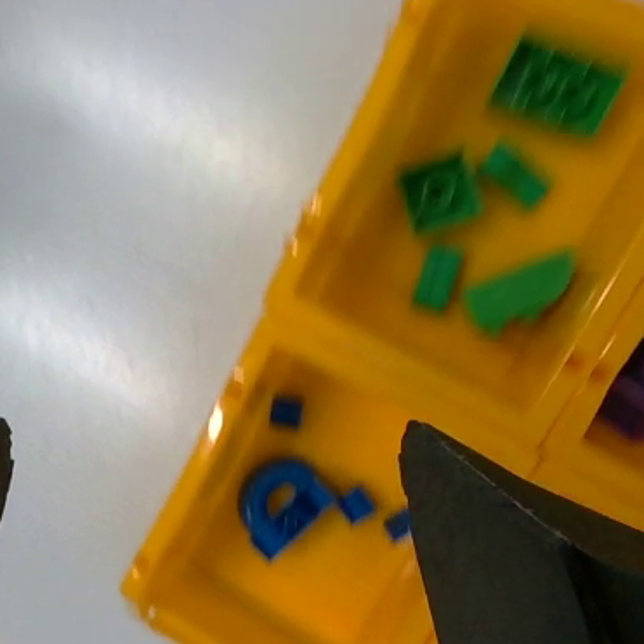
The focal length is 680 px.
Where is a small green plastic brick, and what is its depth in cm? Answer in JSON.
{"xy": [519, 294], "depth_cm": 28.9}
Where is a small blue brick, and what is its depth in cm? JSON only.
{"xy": [358, 504], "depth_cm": 33.8}
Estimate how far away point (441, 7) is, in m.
0.257
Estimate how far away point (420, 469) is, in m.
0.133
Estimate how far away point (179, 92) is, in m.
0.355
